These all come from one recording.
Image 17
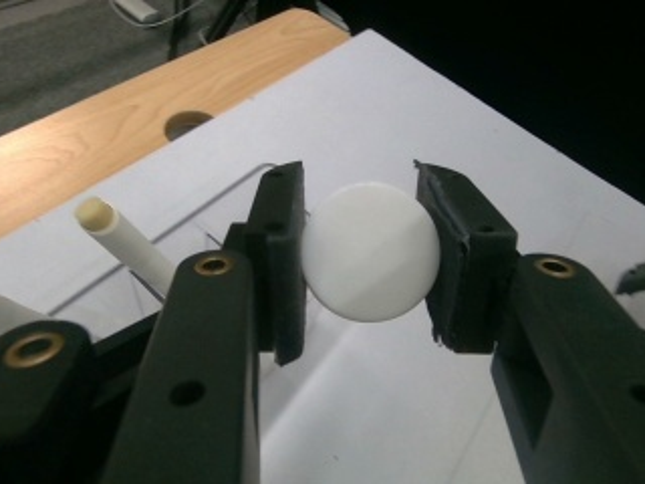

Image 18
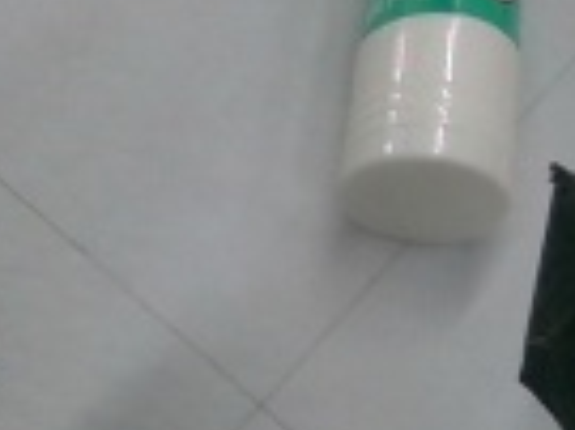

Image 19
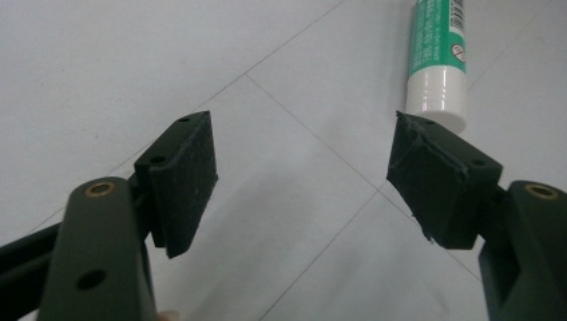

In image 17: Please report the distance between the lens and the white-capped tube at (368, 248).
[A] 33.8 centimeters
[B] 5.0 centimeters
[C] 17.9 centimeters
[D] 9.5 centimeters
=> [D] 9.5 centimeters
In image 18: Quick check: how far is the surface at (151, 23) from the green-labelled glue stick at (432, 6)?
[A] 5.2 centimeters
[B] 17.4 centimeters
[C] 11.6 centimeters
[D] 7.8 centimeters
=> [A] 5.2 centimeters
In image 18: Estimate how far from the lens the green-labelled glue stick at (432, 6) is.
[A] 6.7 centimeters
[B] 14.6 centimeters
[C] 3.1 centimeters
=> [B] 14.6 centimeters
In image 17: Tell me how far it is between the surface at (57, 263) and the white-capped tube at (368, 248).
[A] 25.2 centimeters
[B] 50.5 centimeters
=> [A] 25.2 centimeters
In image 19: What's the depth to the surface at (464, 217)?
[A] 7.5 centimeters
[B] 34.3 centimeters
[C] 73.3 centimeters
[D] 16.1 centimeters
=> [A] 7.5 centimeters
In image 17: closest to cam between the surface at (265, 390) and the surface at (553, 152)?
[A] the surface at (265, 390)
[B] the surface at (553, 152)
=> [A] the surface at (265, 390)
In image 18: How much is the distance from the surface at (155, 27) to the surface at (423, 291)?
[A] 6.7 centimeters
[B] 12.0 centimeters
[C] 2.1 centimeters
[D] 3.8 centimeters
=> [A] 6.7 centimeters
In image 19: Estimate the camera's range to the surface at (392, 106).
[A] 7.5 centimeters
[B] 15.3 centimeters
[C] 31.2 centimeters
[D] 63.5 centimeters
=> [B] 15.3 centimeters
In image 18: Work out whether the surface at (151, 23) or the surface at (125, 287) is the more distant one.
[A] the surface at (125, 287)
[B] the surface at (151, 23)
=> [B] the surface at (151, 23)
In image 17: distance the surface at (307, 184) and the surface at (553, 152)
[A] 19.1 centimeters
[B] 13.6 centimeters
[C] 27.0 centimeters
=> [C] 27.0 centimeters
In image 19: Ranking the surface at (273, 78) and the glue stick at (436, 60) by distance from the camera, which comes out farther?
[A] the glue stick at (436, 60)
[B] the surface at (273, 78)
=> [B] the surface at (273, 78)
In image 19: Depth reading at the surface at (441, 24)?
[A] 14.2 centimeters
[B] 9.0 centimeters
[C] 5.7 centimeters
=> [A] 14.2 centimeters
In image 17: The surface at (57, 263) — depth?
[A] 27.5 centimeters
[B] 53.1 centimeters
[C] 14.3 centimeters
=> [A] 27.5 centimeters
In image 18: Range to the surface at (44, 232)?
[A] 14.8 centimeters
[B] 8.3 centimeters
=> [A] 14.8 centimeters
